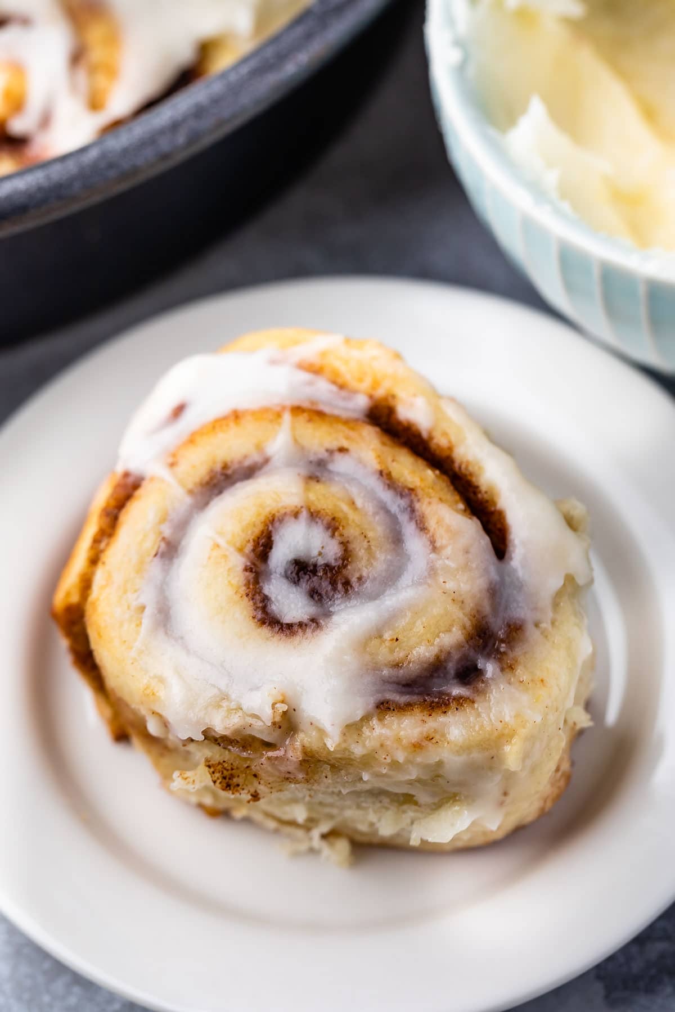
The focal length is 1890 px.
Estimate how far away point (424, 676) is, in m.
0.294
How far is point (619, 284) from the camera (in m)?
0.332
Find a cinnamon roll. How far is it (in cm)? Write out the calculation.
Position in the image: (333, 601)
Opposite edges: (130, 427), (556, 795)
Apparent size = √((556 - 130)² + (795 - 427)²) = 563 px
Real size ≈ 9.0 cm
Depth = focal length × real size / apparent size = 1890 × 9.0 / 563 = 30.2 cm
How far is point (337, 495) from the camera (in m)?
0.309
